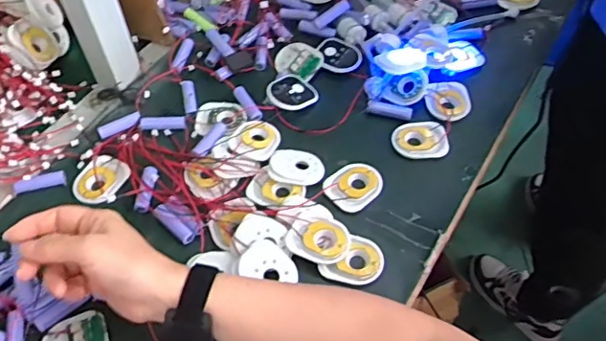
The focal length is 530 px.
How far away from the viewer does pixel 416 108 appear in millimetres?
619

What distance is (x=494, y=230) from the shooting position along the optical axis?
1.300m

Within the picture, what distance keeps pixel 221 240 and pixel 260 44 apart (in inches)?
10.93

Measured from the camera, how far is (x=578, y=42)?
634 mm

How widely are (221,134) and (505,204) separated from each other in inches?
37.29

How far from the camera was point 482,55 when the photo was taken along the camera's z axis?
645 millimetres

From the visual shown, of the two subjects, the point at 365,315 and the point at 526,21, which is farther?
the point at 526,21

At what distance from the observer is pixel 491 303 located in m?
1.186

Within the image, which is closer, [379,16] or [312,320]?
[312,320]

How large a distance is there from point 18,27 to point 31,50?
0.093ft

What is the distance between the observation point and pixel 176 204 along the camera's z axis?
534mm

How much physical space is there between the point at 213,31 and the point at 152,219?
262 millimetres

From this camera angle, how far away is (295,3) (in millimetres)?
712

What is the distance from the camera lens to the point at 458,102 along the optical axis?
2.000 ft

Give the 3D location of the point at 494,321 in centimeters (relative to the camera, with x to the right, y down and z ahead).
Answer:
(42.3, 33.3, 118.6)

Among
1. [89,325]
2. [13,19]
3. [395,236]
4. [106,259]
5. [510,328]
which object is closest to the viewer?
[106,259]

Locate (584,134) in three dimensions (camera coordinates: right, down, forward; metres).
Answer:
(0.387, -0.049, 0.738)

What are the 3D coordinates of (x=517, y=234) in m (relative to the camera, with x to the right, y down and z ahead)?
(0.515, 0.153, 1.290)

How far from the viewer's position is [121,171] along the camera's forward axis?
568 mm

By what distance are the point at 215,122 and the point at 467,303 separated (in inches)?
33.30

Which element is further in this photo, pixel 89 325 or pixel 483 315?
pixel 483 315

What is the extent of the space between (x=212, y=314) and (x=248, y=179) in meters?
0.194

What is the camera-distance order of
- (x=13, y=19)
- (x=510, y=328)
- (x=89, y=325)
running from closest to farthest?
(x=89, y=325) < (x=13, y=19) < (x=510, y=328)
